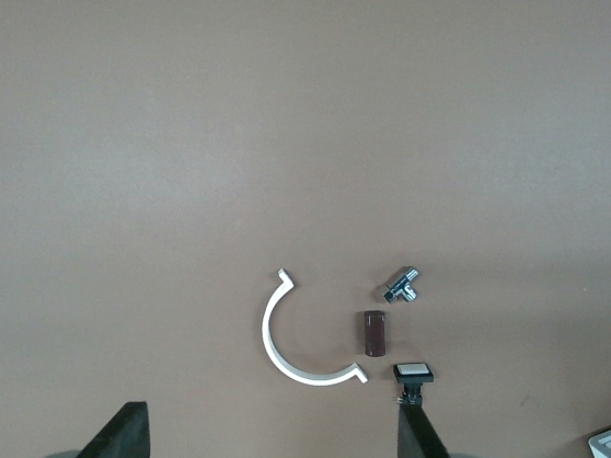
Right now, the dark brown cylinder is 44.7 cm from the gripper tips.
